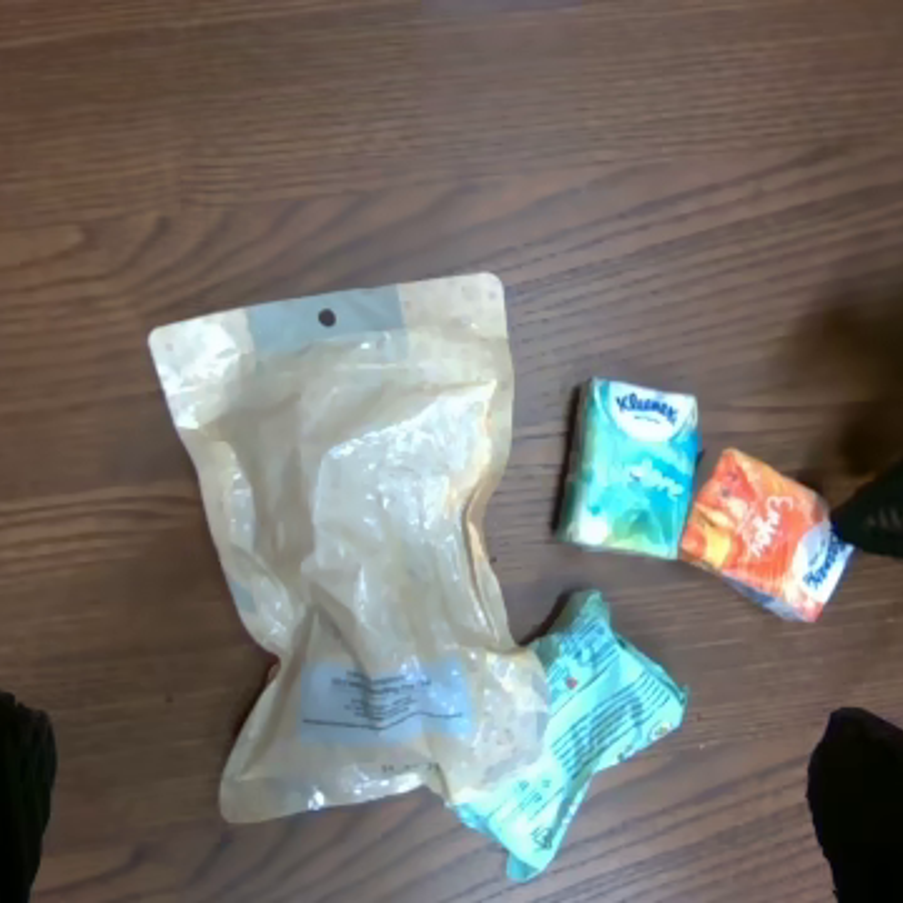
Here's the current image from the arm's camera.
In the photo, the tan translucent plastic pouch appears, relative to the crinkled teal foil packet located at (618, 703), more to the left.
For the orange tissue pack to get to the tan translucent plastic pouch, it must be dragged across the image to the left.
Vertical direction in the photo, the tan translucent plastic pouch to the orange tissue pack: down.
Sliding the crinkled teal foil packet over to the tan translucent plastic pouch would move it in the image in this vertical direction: up.
